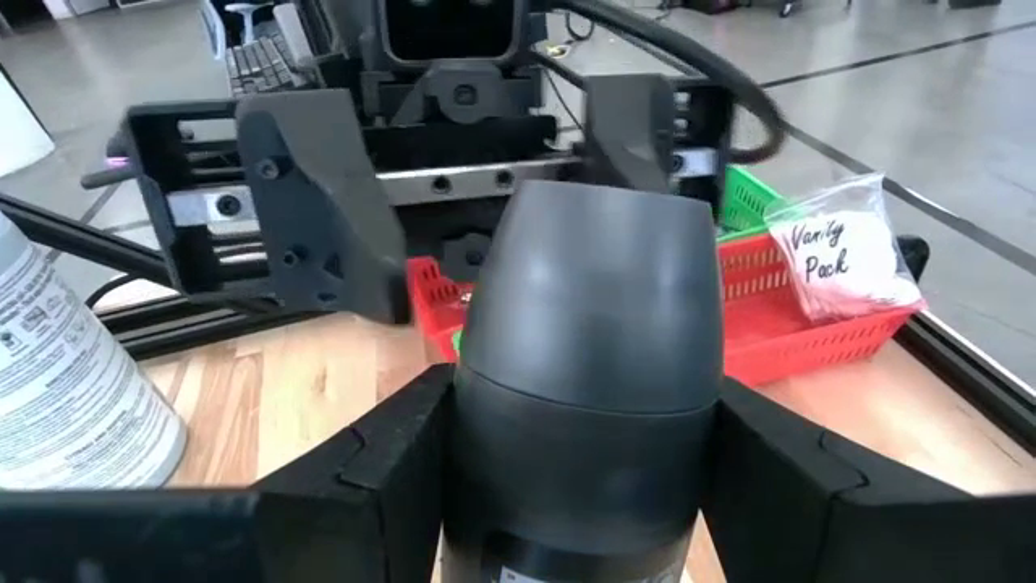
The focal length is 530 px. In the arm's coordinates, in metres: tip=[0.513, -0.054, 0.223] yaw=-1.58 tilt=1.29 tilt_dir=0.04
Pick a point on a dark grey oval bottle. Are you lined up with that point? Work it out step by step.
Dark grey oval bottle: at (586, 365)
Where the gripper would land if it went straight down: (570, 383)
Gap right in the picture ≈ 0.003 m
Gap up in the picture ≈ -0.025 m (as if seen from straight overhead; perspective puts the point's pixel above the landing spot)
Picture right, in the arm's axes = (cos(yaw), sin(yaw)) = (cos(-1.58), sin(-1.58)) = (-0.009, -1.000)
Picture up, in the arm's axes = (-sin(yaw), cos(yaw)) = (1.000, -0.009)
Move = gap right × picture right + gap up × picture up = 0.003 × (-0.009, -1.000) + (-0.025) × (1.000, -0.009) = (-0.025, -0.003) m
Target = tip + move = (0.513, -0.054) + (-0.025, -0.003) = (0.488, -0.057) m
Length of the move = √((-0.025)² + (-0.003)²) = 0.025 m
Lined up (within 0.02 m)? 0.025 ≥ 0.02, so no
